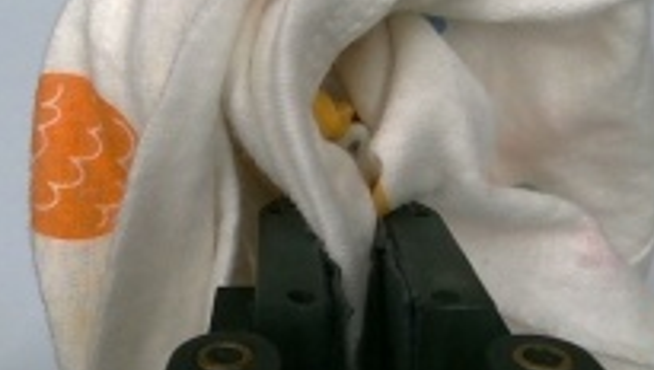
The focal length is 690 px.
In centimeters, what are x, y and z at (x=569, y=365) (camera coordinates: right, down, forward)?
(2.6, 1.9, 7.3)

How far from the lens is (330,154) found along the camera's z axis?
0.347 ft

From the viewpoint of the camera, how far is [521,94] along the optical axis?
0.459 feet

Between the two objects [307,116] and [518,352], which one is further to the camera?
[307,116]

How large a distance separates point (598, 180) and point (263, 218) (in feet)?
0.268

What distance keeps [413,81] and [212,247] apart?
45 mm

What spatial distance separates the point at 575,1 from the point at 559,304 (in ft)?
0.178

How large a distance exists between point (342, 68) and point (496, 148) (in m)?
0.041

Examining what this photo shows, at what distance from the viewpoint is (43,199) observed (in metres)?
0.126

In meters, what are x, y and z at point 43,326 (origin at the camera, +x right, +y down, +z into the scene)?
(-0.128, 0.064, 0.302)

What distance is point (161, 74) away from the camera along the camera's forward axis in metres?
0.120

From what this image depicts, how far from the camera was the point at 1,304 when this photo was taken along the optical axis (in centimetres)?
30.8

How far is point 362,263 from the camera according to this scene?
103 millimetres

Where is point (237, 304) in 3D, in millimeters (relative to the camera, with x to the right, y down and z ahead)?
(-12, 17, 95)

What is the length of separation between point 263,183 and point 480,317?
0.051 meters

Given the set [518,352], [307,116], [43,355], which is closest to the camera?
[518,352]

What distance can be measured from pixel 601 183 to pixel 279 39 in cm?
8.7

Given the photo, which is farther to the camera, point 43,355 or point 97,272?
point 43,355

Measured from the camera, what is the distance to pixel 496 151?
14.9 cm

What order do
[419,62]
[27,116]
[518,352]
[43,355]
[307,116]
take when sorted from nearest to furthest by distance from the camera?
1. [518,352]
2. [307,116]
3. [419,62]
4. [43,355]
5. [27,116]

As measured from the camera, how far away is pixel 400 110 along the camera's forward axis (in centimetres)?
11.7

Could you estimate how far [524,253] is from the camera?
134 millimetres

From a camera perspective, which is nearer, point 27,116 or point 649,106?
point 649,106
